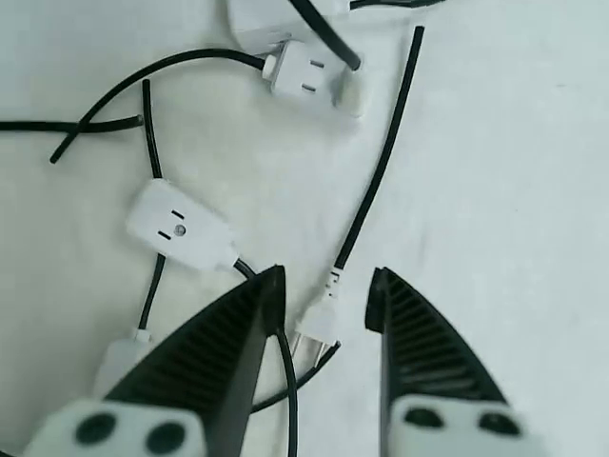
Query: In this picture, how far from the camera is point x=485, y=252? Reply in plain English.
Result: Point x=485, y=252 is at a depth of 23 cm.
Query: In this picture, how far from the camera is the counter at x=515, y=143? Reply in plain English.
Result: The counter at x=515, y=143 is at a depth of 23 cm.
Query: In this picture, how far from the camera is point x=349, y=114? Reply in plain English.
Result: Point x=349, y=114 is at a depth of 22 cm.
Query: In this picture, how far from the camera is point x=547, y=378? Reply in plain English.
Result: Point x=547, y=378 is at a depth of 24 cm.
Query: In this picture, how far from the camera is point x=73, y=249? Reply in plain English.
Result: Point x=73, y=249 is at a depth of 22 cm.
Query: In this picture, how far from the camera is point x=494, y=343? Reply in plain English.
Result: Point x=494, y=343 is at a depth of 23 cm.
